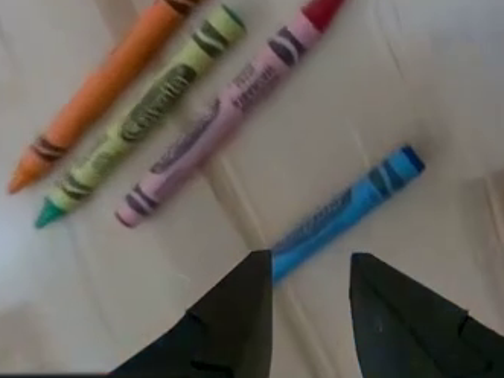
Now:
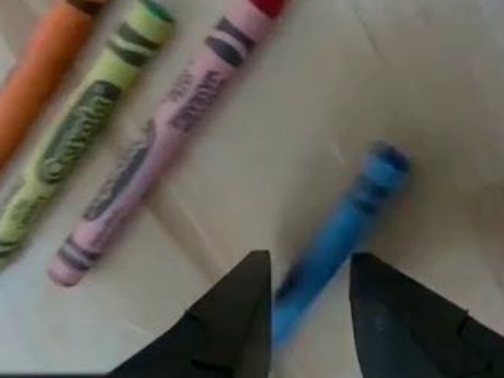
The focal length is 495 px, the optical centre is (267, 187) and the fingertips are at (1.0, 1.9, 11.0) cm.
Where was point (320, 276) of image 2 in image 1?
[330, 233]
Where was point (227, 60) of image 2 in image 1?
[283, 59]
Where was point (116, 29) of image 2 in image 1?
[200, 26]
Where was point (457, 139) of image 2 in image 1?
[453, 140]
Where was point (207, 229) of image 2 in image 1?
[248, 194]
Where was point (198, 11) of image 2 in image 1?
[264, 20]
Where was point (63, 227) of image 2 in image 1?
[133, 178]
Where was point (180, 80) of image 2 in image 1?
[244, 70]
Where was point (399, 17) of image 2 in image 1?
[417, 43]
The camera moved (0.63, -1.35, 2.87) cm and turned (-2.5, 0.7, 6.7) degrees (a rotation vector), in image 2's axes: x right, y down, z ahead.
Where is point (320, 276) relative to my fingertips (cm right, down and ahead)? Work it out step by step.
In image 1: (330, 233)
Lens distortion: small
Corrected for the turn = (330, 233) rotated by (2.5, -0.7, -6.7) degrees = (327, 204)
Disparity in y = 204 - 276 = -72 px
Pixels from centre = 204 - 187 = 17 px
Depth = (focal length * move down - pixels from centre * move ahead) / disparity = (495 * (-1.35) - 17 * 2.87) / (-72) = (-668.25 - 48.79) / (-72) = -717.04 / (-72) = 10.0 cm
Right of the camera = (x - centre x) * depth / focal length = (320 - 267) * 10.0 / 495 = 1.1 cm
Down from the camera = (y - centre y) * depth / focal length = (276 - 187) * 10.0 / 495 = 1.8 cm
Offset = (right, down, depth) - fingertips = (1.1, 1.8, 10.0) - (1.0, 1.9, 11.0) = (0.1, -0.1, -1.0) cm
Would closing now pinch that exact spot? yes
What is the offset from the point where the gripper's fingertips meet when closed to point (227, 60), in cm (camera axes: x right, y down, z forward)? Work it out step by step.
In image 1: (283, 59)
Lens distortion: small
Corrected for the turn = (283, 59) rotated by (2.5, -0.7, -6.7) degrees = (261, 35)
Disparity in x = 261 - 227 = 34 px
Pixels from centre = 261 - 267 = -6 px
Depth = (focal length * move right - pixels from centre * move ahead) / disparity = (495 * 0.63 - (-6) * 2.87) / 34 = (311.85 - (-17.22)) / 34 = 329.07 / 34 = 9.7 cm
Right of the camera = (x - centre x) * depth / focal length = (227 - 267) * 9.7 / 495 = -0.8 cm
Down from the camera = (y - centre y) * depth / focal length = (60 - 187) * 9.7 / 495 = -2.5 cm
Offset = (right, down, depth) - fingertips = (-0.8, -2.5, 9.7) - (1.0, 1.9, 11.0) = (-1.8, -4.4, -1.3) cm
Would closing now pinch that exact spot? no
